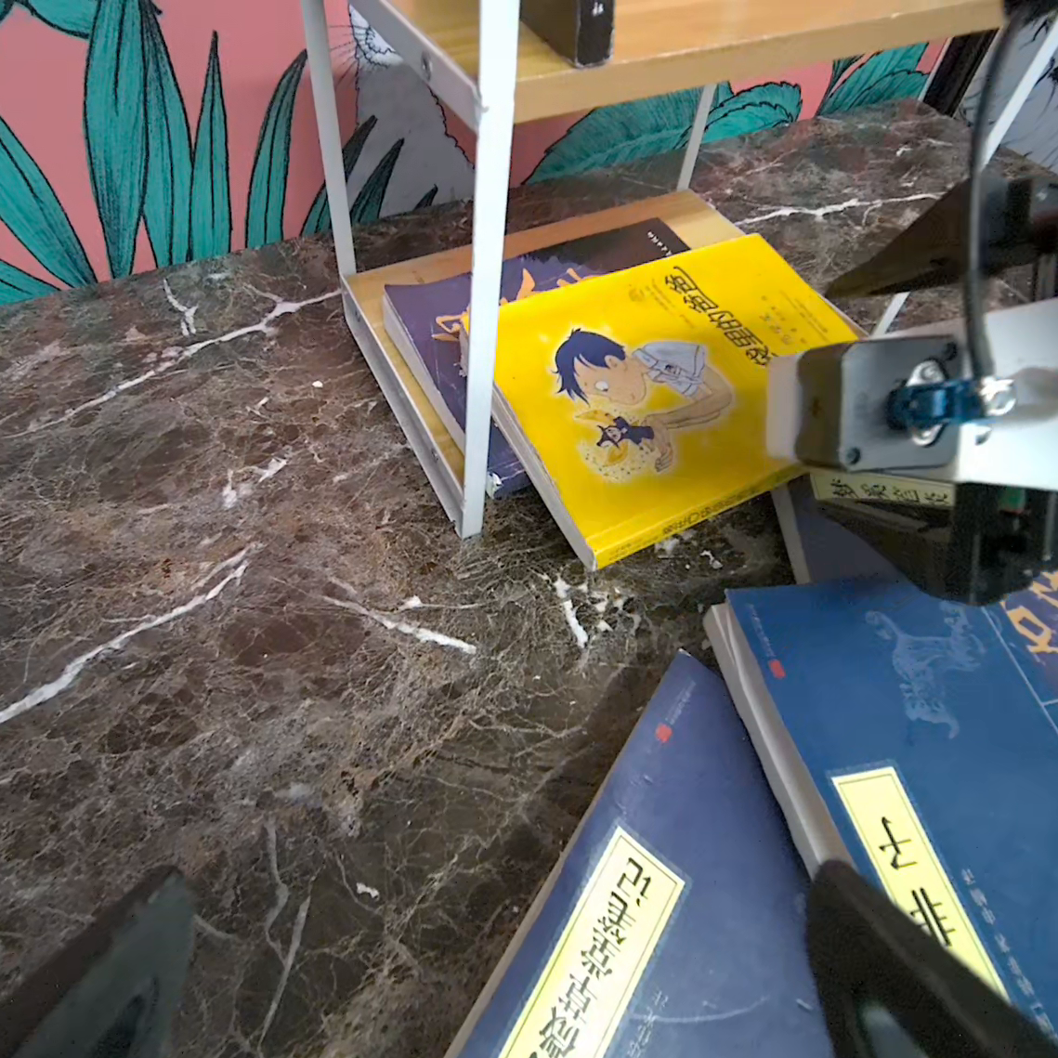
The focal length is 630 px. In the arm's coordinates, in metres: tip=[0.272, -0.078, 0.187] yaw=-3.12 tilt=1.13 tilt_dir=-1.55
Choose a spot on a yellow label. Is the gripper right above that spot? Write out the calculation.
Yellow label: pixel (565, 1027)
Where the gripper would land: (483, 992)
Error right in the image ≈ 0.028 m
Error up in the image ≈ -0.009 m
Image right, in the arm's axes = (cos(yaw), sin(yaw)) = (cos(-3.12), sin(-3.12)) = (-1.000, -0.022)
Image up, in the arm's axes = (-sin(yaw), cos(yaw)) = (0.022, -1.000)
Move = error right × image right + error up × image up = 0.028 × (-1.000, -0.022) + (-0.009) × (0.022, -1.000) = (-0.028, 0.008) m
Goal = tip + move = (0.272, -0.078) + (-0.028, 0.008) = (0.244, -0.070) m
Length of the move = √((-0.028)² + 0.008²) = 0.029 m
Lined up (within 0.02 m)? 0.029 ≥ 0.02, so no
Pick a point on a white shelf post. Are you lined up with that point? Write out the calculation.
White shelf post: pixel (490, 183)
Where the gripper would land: (483, 992)
Error right in the image ≈ 0.002 m
Error up in the image ≈ 0.192 m
Image right, in the arm's axes = (cos(yaw), sin(yaw)) = (cos(-3.12), sin(-3.12)) = (-1.000, -0.022)
Image up, in the arm's axes = (-sin(yaw), cos(yaw)) = (0.022, -1.000)
Move = error right × image right + error up × image up = 0.002 × (-1.000, -0.022) + 0.192 × (0.022, -1.000) = (0.002, -0.192) m
Goal = tip + move = (0.272, -0.078) + (0.002, -0.192) = (0.274, -0.270) m
Length of the move = √(0.002² + (-0.192)²) = 0.192 m
Lined up (within 0.02 m)? 0.192 ≥ 0.02, so no
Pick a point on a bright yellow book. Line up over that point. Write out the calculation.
Bright yellow book: pixel (633, 358)
Where the gripper would land: (483, 992)
Error right in the image ≈ 0.081 m
Error up in the image ≈ 0.260 m
Image right, in the arm's axes = (cos(yaw), sin(yaw)) = (cos(-3.12), sin(-3.12)) = (-1.000, -0.022)
Image up, in the arm's axes = (-sin(yaw), cos(yaw)) = (0.022, -1.000)
Move = error right × image right + error up × image up = 0.081 × (-1.000, -0.022) + 0.260 × (0.022, -1.000) = (-0.075, -0.262) m
Goal = tip + move = (0.272, -0.078) + (-0.075, -0.262) = (0.197, -0.340) m
Length of the move = √((-0.075)² + (-0.262)²) = 0.273 m
Lined up already (within 0.02 m)? 0.273 ≥ 0.02, so no
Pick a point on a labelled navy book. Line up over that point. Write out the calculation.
Labelled navy book: pixel (936, 776)
Where the gripper would land: (483, 992)
Error right in the image ≈ 0.172 m
Error up in the image ≈ 0.061 m
Image right, in the arm's axes = (cos(yaw), sin(yaw)) = (cos(-3.12), sin(-3.12)) = (-1.000, -0.022)
Image up, in the arm's axes = (-sin(yaw), cos(yaw)) = (0.022, -1.000)
Move = error right × image right + error up × image up = 0.172 × (-1.000, -0.022) + 0.061 × (0.022, -1.000) = (-0.171, -0.065) m
Goal = tip + move = (0.272, -0.078) + (-0.171, -0.065) = (0.101, -0.143) m
Length of the move = √((-0.171)² + (-0.065)²) = 0.183 m
Lined up already (within 0.02 m)? 0.183 ≥ 0.02, so no
